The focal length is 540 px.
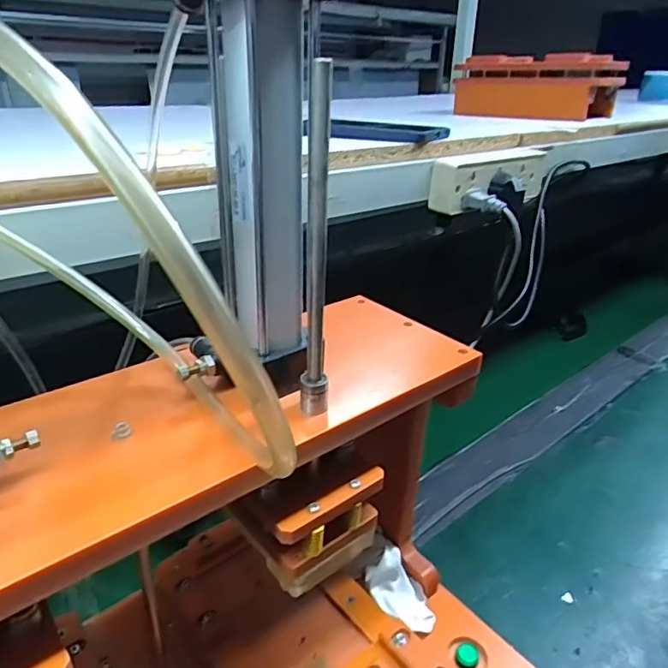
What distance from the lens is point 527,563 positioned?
646mm

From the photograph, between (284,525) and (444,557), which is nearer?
(284,525)

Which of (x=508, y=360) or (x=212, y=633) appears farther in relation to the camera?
(x=508, y=360)

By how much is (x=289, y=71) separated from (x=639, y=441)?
0.875 metres

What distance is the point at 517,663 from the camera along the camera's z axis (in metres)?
0.413

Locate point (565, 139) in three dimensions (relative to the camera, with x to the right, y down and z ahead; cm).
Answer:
(29.8, -25.1, 69.0)

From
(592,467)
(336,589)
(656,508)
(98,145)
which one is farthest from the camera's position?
(592,467)

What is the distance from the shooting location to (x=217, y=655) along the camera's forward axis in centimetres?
37.1

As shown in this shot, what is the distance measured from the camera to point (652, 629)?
587 mm

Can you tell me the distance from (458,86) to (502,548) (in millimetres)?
764

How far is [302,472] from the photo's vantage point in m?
0.306

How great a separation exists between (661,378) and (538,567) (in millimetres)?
611

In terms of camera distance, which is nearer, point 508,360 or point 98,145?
point 98,145

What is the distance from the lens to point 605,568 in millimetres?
654

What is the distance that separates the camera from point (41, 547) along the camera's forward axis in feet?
0.677

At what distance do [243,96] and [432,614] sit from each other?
41.0 centimetres

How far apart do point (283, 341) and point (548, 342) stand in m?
1.137

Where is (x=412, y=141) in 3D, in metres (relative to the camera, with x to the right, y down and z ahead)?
(0.076, -0.186, 0.519)

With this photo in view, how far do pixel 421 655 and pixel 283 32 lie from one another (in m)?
0.389

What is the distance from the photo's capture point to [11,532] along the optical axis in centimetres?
21.2

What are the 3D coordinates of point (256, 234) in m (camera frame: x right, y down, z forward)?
(-0.037, -0.048, 0.256)

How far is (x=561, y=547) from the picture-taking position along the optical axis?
0.672 meters

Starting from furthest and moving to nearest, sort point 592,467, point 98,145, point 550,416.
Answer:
point 550,416, point 592,467, point 98,145
